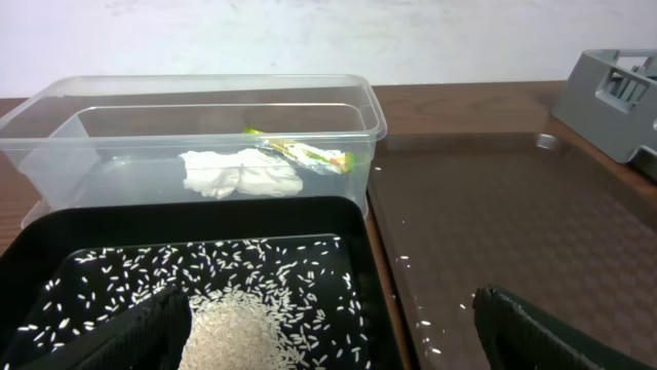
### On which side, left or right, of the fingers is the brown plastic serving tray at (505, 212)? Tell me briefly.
Going by the photo, right.

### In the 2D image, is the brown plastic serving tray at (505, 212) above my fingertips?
Yes.

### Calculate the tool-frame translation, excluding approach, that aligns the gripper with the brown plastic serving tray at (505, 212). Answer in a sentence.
It's 18.6 centimeters to the right and 11.0 centimeters down.

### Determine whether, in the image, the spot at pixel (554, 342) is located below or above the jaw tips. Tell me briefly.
In the image, the spot at pixel (554, 342) is below the jaw tips.

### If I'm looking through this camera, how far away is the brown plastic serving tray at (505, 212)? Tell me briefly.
Depth: 35.5 centimeters.

